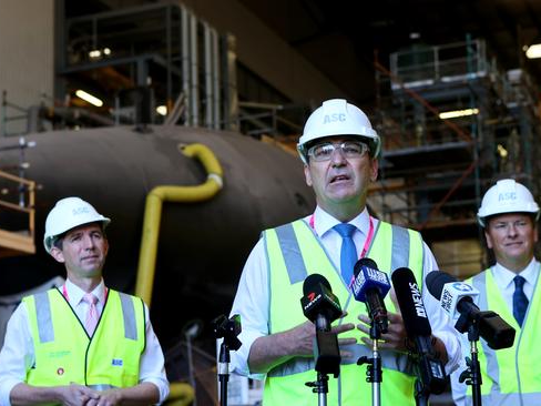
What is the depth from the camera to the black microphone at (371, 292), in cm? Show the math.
Edge pixels: (363, 258), (378, 336)
Actual size across the view ≈ 28.2 cm
Apparent size = √((378 - 363)² + (336 - 258)²) = 79 px
Focal length ≈ 990 px
Distance from the camera = focal length × actual size / apparent size = 990 × 28.2 / 79 = 353.4 cm
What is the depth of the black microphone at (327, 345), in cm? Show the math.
Edge pixels: (314, 273), (337, 377)
Actual size across the view ≈ 36.5 cm
Apparent size = √((337 - 314)² + (377 - 273)²) = 107 px
Distance from the camera = focal length × actual size / apparent size = 990 × 36.5 / 107 = 337.7 cm
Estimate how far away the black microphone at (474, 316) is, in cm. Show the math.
Edge pixels: (430, 272), (507, 348)
Actual size across the view ≈ 41.2 cm
Apparent size = √((507 - 430)² + (348 - 272)²) = 108 px
Distance from the camera = focal length × actual size / apparent size = 990 × 41.2 / 108 = 377.7 cm
